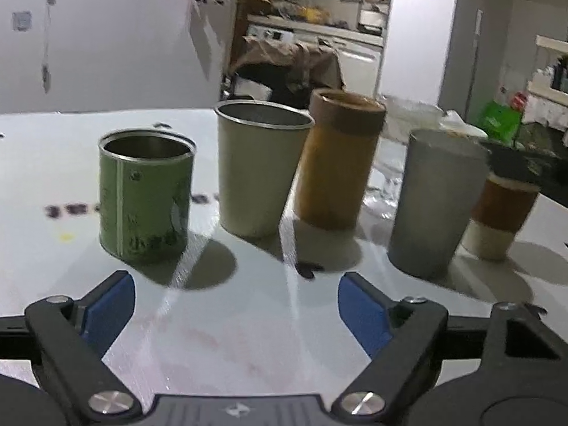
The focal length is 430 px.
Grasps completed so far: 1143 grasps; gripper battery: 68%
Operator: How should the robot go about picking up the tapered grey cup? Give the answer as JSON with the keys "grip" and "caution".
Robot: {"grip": "close the fingers gently around the sides near the middle", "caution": "keep it upright and avoid bumping the cups beside it"}
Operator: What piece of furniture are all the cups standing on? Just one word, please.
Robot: Table
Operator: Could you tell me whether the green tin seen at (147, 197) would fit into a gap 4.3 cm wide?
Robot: no
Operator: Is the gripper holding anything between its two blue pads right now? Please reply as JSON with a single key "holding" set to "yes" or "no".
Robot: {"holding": "no"}
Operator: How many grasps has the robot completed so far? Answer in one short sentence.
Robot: The robot has completed 1143 grasps so far.
